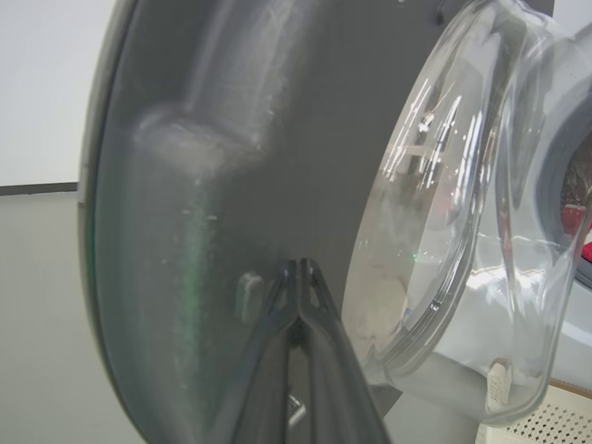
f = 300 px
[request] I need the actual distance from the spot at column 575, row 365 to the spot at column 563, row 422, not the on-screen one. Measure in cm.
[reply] 10.6 cm
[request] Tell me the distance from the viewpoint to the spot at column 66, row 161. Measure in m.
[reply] 0.997 m
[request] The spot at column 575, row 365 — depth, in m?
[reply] 0.430 m
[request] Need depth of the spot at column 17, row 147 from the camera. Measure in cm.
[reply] 95.9 cm
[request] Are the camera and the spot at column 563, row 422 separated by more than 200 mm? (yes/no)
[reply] yes
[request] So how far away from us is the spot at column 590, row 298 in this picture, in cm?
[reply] 40.2 cm
